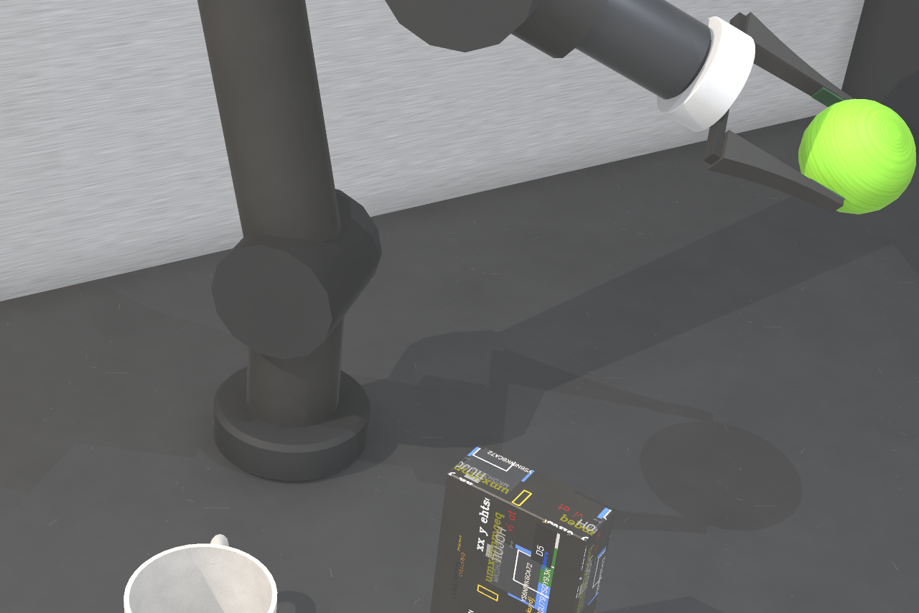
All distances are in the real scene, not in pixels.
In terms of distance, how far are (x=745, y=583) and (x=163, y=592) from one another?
1.371ft

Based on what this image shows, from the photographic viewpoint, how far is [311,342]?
1034mm

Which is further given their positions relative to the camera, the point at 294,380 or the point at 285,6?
the point at 294,380

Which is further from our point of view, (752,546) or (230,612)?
(752,546)

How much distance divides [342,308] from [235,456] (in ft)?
0.504

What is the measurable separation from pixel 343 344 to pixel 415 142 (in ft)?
0.898

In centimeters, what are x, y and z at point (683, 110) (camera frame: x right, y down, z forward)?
(13.0, -11.3, 85.0)

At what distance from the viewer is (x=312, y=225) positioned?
102.0cm

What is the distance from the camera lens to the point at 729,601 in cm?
104.1

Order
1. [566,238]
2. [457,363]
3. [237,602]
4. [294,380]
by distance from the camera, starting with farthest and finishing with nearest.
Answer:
[566,238]
[457,363]
[294,380]
[237,602]

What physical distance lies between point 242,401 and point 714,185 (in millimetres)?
675

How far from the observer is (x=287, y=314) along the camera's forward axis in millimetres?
1029

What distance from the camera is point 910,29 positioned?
168.1 centimetres

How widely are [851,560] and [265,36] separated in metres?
0.572

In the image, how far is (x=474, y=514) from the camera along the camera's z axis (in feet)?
2.860

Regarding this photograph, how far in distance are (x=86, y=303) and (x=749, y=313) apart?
1.983 feet

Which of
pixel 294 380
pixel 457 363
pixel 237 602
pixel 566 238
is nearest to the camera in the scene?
pixel 237 602

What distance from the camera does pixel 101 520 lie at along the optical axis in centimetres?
104.8

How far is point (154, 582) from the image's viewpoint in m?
0.904

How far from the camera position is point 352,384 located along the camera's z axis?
1.157 m

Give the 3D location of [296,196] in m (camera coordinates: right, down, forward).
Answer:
(-0.112, -0.076, 1.006)

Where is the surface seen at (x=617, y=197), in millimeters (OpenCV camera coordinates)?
(166, -115, 1546)
